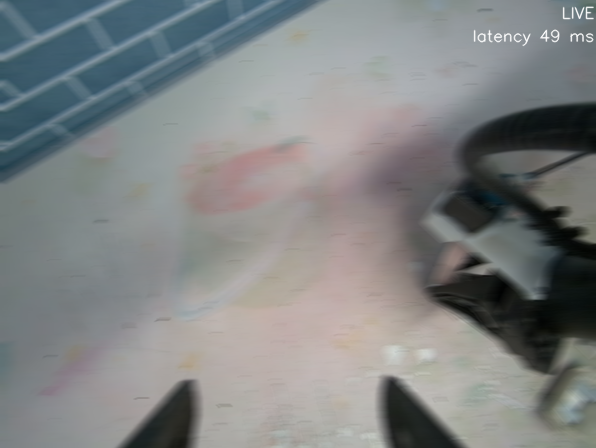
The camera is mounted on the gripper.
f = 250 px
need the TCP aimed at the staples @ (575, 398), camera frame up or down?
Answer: Down
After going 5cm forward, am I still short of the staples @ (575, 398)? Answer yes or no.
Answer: Yes
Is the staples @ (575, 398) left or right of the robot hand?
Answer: Right
